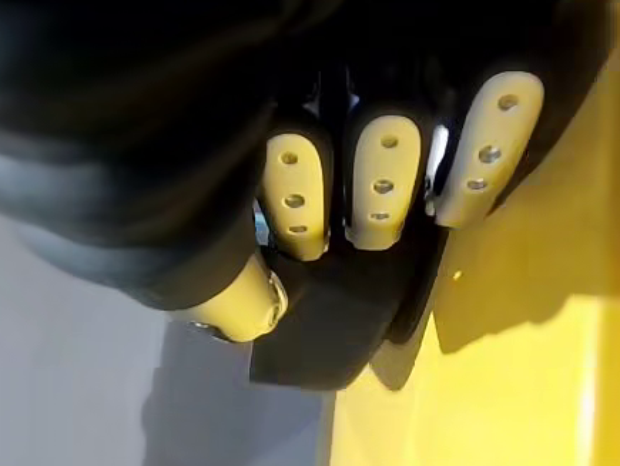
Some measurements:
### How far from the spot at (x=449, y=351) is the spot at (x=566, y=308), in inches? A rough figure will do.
approximately 2 in

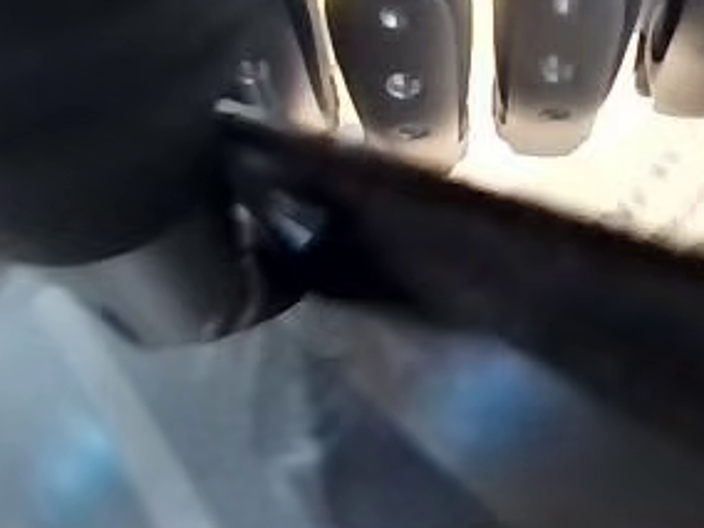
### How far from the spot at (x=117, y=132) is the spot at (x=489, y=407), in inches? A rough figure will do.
approximately 2 in

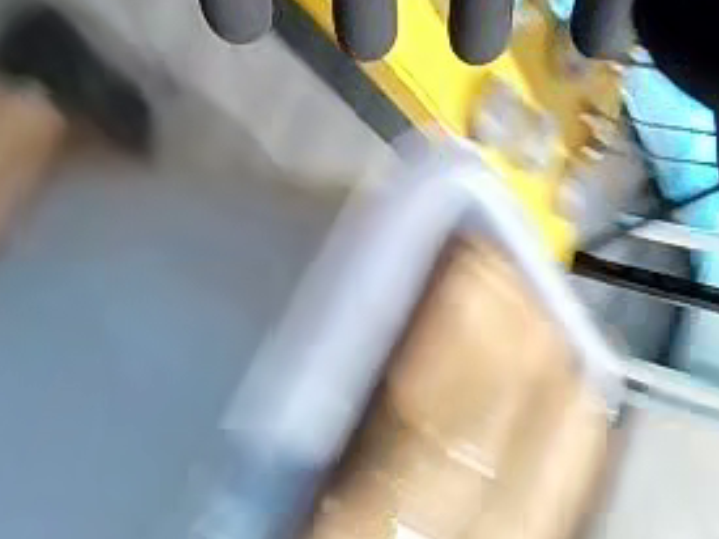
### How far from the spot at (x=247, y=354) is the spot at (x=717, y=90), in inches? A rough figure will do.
approximately 11 in

